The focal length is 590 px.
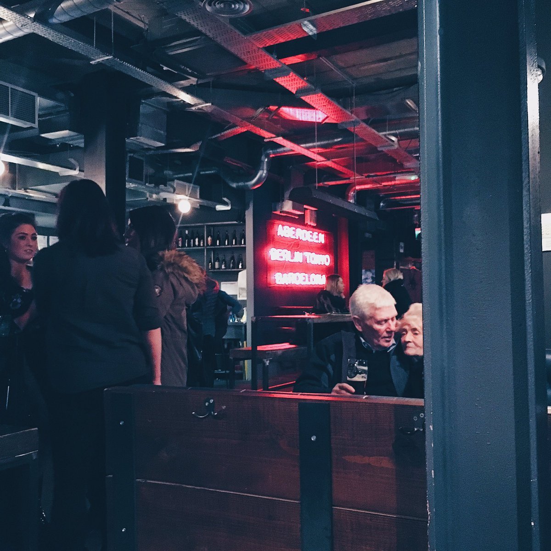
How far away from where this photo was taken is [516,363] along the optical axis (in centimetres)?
115

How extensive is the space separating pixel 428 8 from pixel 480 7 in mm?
103

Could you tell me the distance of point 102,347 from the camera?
2.19 m

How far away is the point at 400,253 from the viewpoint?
12562mm

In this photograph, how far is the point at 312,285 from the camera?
10477 millimetres

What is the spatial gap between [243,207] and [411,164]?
2656 millimetres

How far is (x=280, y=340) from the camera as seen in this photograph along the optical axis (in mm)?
8734

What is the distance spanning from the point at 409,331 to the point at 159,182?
6.83 m

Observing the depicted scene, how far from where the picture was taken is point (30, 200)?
974 centimetres

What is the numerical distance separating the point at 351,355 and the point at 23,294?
4.50ft

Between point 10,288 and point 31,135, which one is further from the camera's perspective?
point 31,135

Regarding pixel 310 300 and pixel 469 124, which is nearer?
pixel 469 124

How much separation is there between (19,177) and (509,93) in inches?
315

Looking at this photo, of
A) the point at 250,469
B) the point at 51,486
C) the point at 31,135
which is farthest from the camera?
the point at 31,135

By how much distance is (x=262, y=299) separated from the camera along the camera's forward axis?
8.82m

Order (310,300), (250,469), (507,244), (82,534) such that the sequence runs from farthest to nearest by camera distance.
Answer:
(310,300) → (82,534) → (250,469) → (507,244)

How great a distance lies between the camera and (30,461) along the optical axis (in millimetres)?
1642

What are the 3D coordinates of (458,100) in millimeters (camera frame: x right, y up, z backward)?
(370, 354, -1186)

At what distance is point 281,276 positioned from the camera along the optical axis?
9.35 m

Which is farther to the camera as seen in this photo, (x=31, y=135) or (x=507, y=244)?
(x=31, y=135)

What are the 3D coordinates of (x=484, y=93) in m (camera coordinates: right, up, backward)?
(0.42, 0.36, -1.17)

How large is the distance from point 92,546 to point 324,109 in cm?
421

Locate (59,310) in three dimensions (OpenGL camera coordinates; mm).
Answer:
(-815, -132, -2209)
